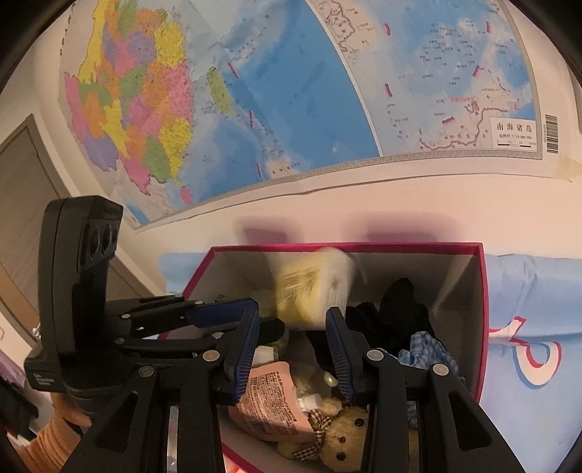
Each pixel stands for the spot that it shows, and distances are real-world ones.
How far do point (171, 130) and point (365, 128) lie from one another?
0.22m

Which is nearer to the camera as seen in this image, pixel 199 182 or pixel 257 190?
pixel 257 190

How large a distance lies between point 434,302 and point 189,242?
43.4cm

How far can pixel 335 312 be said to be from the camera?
11.2 centimetres

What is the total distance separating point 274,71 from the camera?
0.403ft

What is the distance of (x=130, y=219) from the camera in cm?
55.6

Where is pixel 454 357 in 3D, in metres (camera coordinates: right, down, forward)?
(0.138, 0.087, 0.140)

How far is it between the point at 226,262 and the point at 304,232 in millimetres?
114

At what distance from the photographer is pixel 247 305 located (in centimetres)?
17.7

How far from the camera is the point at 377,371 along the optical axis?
0.228ft

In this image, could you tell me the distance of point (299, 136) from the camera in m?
0.16

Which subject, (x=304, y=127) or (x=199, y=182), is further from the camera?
(x=199, y=182)

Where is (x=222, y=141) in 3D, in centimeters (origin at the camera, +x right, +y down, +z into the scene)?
(-7.1, -11.5, 19.6)

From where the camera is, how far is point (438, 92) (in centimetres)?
8.7

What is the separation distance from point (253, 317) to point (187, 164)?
0.23m

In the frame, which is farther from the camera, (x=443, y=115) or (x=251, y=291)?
(x=251, y=291)

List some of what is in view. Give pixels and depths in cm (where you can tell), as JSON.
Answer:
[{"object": "pink-rimmed cardboard box", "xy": [481, 309], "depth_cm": 9.0}, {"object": "blue printed sheet", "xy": [538, 309]}, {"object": "pink pouch", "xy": [269, 404], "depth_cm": 14.3}, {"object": "door", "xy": [22, 182]}, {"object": "yellow pack", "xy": [313, 287]}, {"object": "large map", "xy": [291, 91], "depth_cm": 13.2}]

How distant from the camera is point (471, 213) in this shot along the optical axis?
13.3cm
